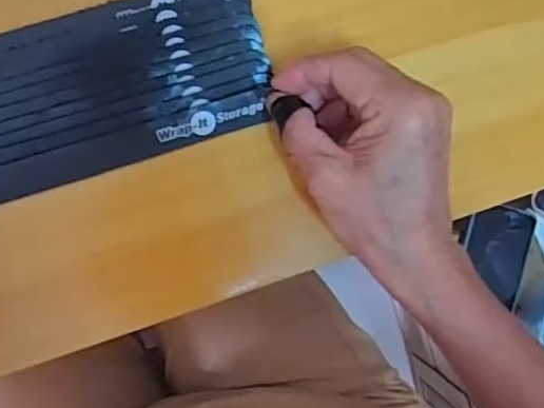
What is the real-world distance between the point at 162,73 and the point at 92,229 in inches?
3.48

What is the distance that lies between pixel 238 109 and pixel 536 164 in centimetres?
17.3

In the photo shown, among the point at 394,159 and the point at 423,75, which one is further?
the point at 423,75

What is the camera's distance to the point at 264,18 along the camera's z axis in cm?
31.7

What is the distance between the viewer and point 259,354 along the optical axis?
1.411 feet

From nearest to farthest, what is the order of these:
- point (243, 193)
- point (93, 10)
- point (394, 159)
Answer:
point (394, 159) → point (93, 10) → point (243, 193)

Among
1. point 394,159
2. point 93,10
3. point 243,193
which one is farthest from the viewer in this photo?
point 243,193

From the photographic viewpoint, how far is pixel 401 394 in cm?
44.3

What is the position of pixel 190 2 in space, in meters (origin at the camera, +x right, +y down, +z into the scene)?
(-0.042, -0.103, 0.304)

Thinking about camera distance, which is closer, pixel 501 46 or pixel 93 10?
pixel 93 10

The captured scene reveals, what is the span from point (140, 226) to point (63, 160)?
52mm

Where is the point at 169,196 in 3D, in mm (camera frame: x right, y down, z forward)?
(-54, -4, 319)

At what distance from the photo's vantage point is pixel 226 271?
1.082 ft

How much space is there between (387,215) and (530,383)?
0.334 ft

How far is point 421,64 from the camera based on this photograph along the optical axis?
336 millimetres

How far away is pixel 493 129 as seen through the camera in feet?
1.15

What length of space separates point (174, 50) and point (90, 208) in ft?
0.30

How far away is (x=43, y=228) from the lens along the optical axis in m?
0.31

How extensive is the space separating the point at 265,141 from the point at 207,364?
18.5cm

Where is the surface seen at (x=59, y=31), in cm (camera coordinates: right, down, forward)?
(-10.8, -8.8, 29.8)

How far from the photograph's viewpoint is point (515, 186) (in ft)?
1.15

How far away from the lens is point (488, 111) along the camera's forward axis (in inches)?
13.77

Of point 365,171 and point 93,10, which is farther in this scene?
point 93,10
